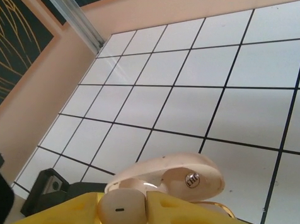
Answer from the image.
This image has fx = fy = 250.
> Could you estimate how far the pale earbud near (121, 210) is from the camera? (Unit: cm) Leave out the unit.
8.7
